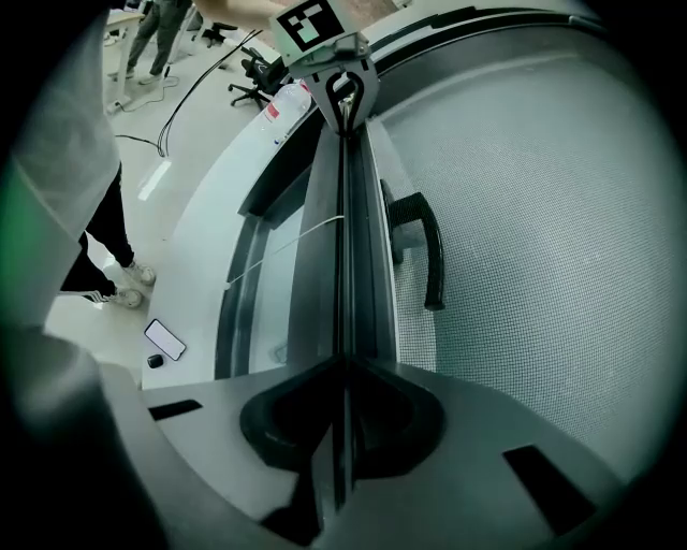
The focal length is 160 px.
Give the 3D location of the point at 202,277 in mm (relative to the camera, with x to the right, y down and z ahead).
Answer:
(-604, 8, 547)

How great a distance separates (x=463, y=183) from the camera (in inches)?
6.20

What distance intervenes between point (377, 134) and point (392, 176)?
173 millimetres

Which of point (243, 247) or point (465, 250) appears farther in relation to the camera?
point (243, 247)

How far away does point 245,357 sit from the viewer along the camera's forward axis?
0.598 meters

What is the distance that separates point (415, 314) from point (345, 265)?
91 mm

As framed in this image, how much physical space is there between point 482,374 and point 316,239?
20.2 centimetres

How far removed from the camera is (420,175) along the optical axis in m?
0.202

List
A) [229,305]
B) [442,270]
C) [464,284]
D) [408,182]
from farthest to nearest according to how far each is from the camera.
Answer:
[229,305], [408,182], [464,284], [442,270]

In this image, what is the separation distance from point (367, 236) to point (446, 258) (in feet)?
0.289

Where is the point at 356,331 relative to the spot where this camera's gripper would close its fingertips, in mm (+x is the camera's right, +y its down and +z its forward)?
(15, -10, 15)

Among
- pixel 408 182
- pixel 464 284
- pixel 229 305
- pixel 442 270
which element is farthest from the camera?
pixel 229 305

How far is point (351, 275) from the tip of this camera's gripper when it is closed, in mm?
61

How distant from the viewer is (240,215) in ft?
2.325

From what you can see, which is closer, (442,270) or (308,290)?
(442,270)

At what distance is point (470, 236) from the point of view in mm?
142

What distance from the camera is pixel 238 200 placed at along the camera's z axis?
2.303 feet

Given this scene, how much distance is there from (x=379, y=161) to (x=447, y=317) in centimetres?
28.4

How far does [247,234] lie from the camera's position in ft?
2.358

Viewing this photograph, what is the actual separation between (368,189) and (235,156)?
41.09 inches

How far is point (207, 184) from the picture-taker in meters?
0.583

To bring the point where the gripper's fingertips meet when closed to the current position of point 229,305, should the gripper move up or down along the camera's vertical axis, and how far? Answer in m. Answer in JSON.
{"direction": "down", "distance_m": 0.077}

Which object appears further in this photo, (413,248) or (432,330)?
(413,248)

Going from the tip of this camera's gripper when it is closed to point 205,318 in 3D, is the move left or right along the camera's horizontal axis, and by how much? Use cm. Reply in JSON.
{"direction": "left", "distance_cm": 56.9}

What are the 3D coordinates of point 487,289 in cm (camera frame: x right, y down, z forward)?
(12.9, 1.3, 12.1)

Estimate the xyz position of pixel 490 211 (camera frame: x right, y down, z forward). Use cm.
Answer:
(15.1, -6.8, 13.2)

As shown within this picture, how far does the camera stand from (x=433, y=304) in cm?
10.8
